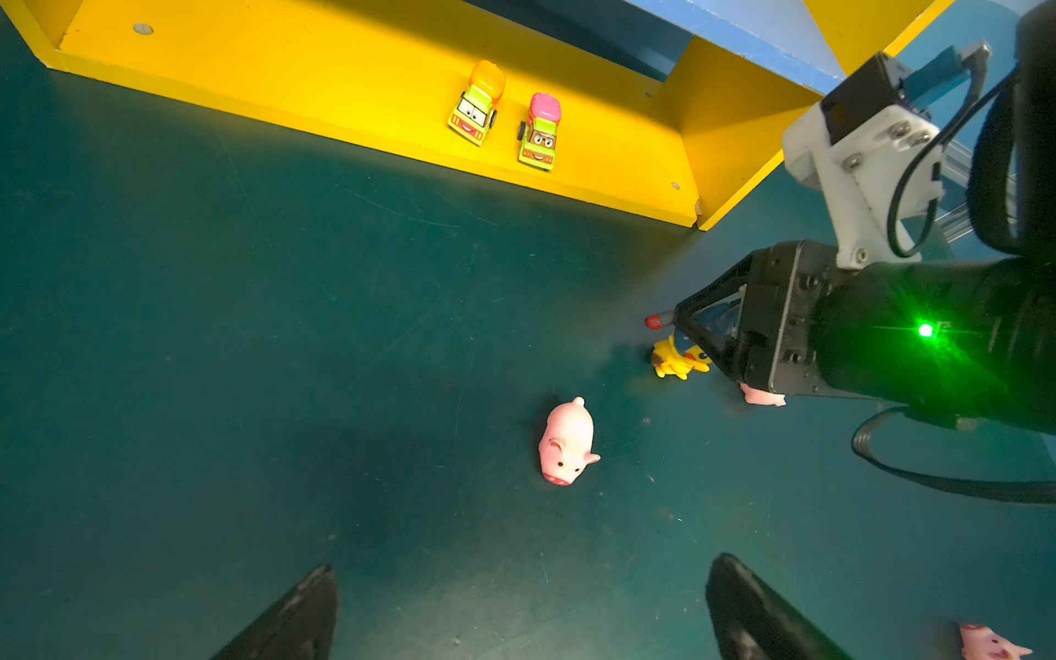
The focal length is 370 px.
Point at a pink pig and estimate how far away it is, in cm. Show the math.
Location: (566, 441)
Endpoints: (538, 448), (592, 436)
Span in the image = √((592 − 538)² + (448 − 436)²) = 55 px
True span ≈ 3.3 cm
Depth = focal length × true span / span in the image = 370 × 3.3 / 55 = 22.2 cm
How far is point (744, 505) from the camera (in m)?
0.27
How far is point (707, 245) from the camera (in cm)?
36.8
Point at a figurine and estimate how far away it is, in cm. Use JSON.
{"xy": [471, 120], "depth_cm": 27.3}
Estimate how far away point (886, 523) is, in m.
0.32
